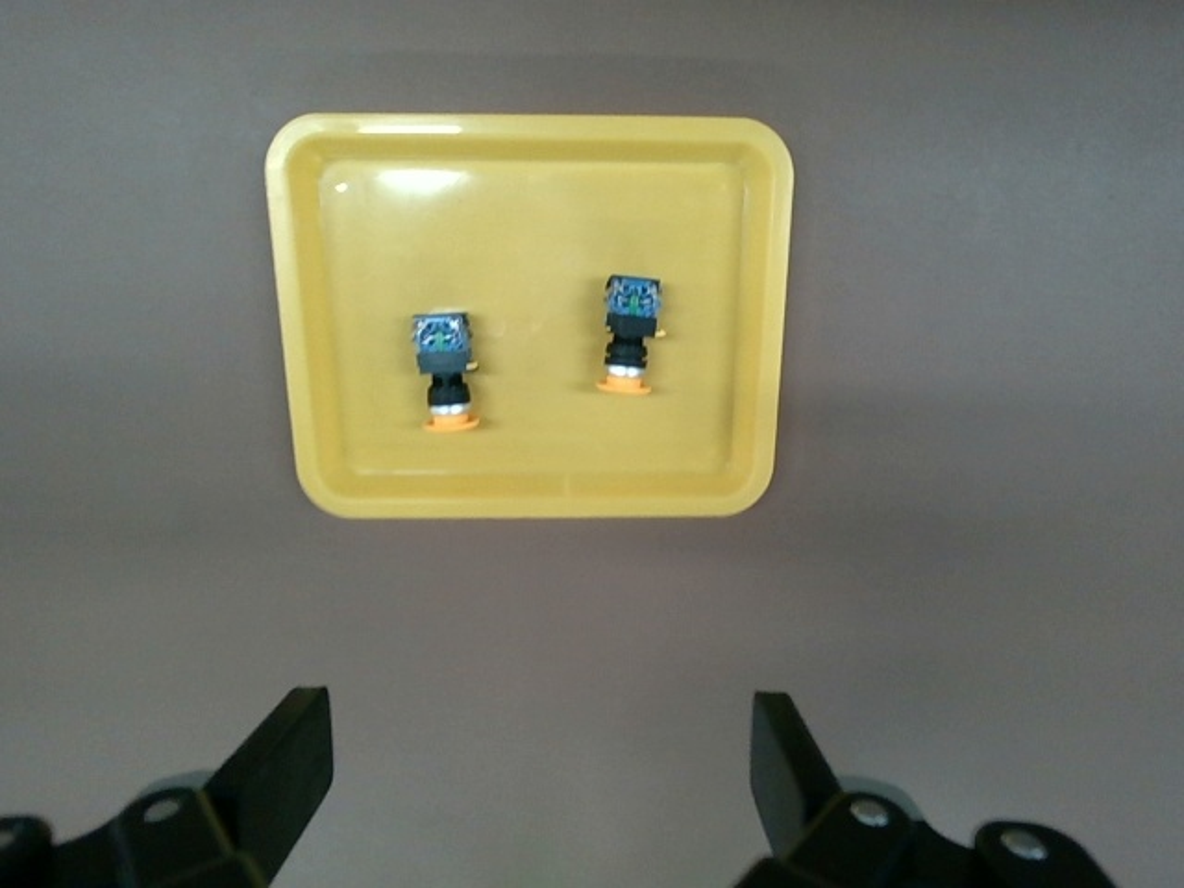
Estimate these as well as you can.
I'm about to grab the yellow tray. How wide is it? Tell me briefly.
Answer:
Around 33.7 centimeters, I'd say.
